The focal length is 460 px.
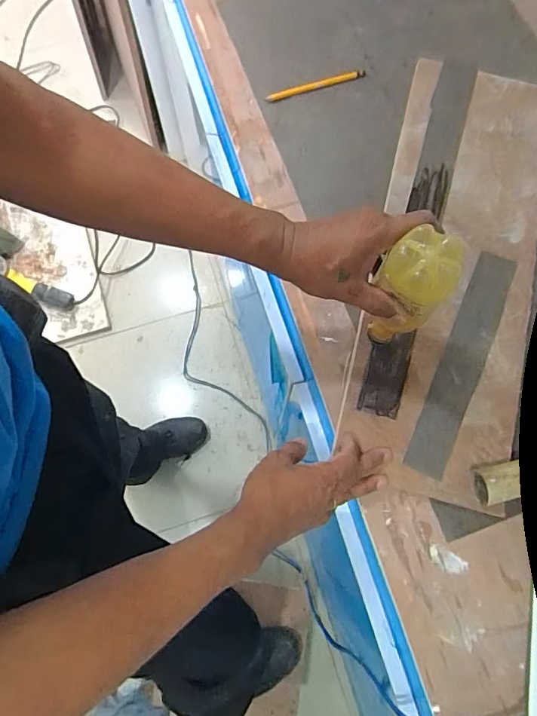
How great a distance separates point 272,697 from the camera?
0.98 meters

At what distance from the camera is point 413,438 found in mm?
516

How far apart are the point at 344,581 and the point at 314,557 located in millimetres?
90

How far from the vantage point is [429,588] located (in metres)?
0.49

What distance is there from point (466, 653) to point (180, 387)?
105.0 centimetres

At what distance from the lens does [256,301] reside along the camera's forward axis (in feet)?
4.65

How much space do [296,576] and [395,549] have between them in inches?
24.16

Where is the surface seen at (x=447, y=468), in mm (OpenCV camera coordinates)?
(197, 122, 503)

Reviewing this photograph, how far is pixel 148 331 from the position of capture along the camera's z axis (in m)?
1.43

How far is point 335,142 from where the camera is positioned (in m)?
0.65

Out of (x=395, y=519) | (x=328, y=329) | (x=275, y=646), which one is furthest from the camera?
(x=275, y=646)

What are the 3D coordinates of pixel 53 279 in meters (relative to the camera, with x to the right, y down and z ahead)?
(-0.686, -0.250, 1.460)

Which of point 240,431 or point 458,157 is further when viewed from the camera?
point 240,431

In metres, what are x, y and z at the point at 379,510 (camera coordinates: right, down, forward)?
(0.125, 0.172, 0.513)

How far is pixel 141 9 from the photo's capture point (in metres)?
1.15

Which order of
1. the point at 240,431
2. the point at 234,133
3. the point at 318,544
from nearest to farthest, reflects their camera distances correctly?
the point at 234,133, the point at 318,544, the point at 240,431

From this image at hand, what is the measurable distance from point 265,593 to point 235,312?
2.611 ft

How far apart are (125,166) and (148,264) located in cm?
119.0

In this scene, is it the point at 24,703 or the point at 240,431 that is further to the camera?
the point at 240,431

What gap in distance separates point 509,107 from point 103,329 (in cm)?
118.3

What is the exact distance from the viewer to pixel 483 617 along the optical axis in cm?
48.2

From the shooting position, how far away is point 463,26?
69.4 cm
